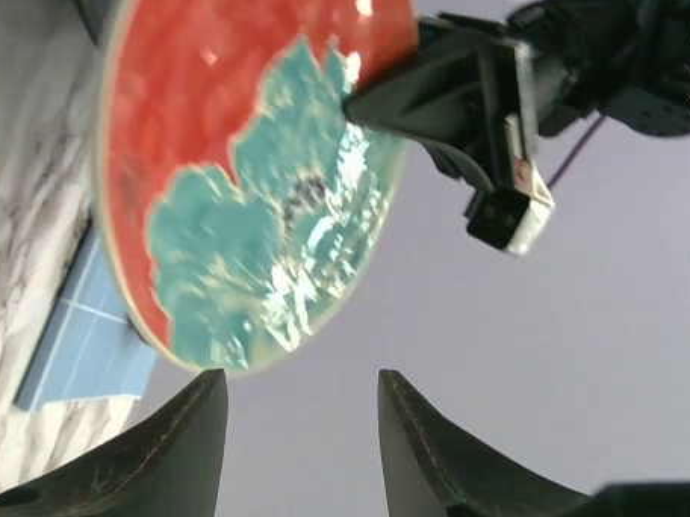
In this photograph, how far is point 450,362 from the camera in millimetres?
716

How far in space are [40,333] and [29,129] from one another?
5.48 inches

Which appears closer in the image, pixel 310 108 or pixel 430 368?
pixel 310 108

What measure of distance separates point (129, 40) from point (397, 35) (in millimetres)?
178

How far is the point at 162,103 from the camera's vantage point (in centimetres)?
19.6

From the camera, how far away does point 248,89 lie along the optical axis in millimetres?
243

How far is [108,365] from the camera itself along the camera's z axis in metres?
0.508

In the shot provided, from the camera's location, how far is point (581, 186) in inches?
30.39

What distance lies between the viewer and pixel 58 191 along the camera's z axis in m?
0.322

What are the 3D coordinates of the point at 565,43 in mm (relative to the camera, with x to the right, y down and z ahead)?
(131, -128, 367)

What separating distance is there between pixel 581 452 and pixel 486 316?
19.7 centimetres

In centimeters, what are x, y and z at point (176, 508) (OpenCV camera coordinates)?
(-2.8, 4.2, 9.5)

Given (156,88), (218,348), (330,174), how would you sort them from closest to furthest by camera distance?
(156,88)
(218,348)
(330,174)

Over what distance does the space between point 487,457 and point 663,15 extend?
39.2 cm

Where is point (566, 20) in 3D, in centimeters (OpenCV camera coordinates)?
(13.1, -14.1, 36.6)

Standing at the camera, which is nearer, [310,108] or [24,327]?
[310,108]

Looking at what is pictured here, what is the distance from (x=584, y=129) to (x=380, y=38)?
562 millimetres

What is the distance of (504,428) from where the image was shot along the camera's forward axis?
0.703m

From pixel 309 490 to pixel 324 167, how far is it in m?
0.484

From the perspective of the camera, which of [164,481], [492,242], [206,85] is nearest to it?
[164,481]

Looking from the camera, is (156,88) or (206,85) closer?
(156,88)

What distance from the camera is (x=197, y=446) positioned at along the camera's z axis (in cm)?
11.1

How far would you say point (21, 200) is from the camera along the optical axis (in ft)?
0.945
